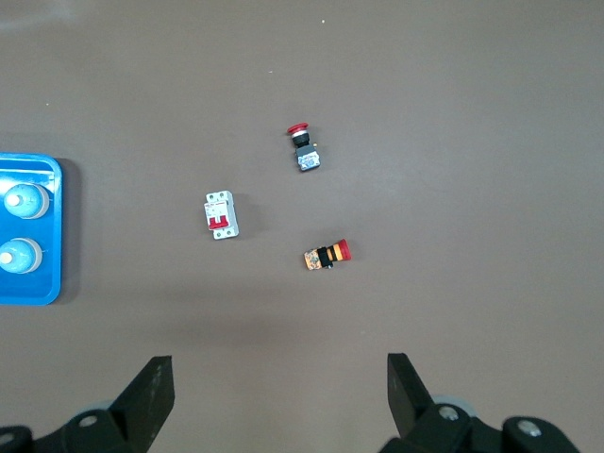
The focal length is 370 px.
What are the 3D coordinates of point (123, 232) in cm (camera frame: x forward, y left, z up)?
(65.8, 32.7, -0.9)

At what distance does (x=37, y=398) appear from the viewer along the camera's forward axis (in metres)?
0.67

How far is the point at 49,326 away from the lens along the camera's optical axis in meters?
0.67

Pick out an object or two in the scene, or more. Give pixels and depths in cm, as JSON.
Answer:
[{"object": "tray", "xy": [47, 237], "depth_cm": 65.6}]

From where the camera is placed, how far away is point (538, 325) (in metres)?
0.66

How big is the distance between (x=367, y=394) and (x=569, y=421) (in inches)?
14.59

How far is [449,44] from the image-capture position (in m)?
0.64

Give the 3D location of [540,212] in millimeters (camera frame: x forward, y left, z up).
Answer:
(648, -423, 27)

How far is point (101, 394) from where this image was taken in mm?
669

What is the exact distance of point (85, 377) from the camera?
2.191ft

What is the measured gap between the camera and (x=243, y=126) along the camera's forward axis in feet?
2.13

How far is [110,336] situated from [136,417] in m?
0.64

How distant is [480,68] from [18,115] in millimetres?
832

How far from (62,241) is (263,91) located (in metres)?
0.45

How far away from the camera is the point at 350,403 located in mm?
664
